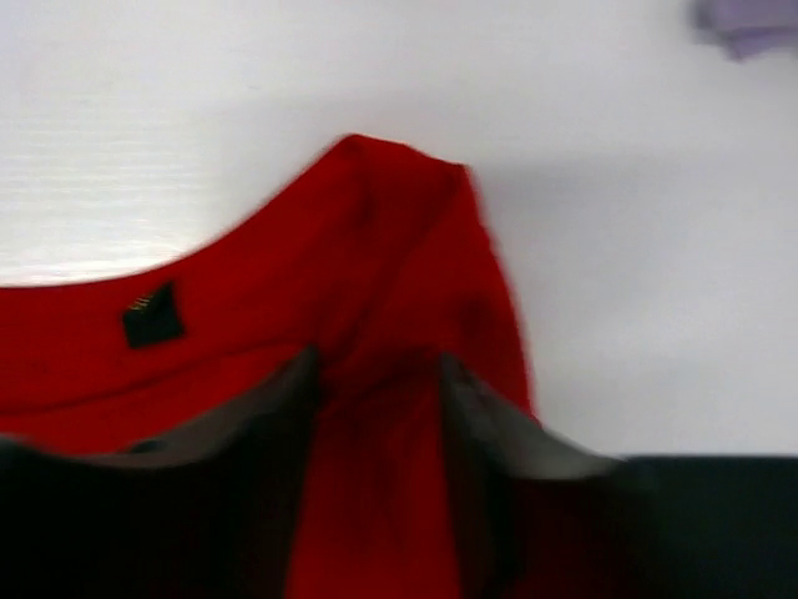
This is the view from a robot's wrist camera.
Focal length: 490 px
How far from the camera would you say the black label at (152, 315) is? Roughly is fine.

Close to 15 centimeters.

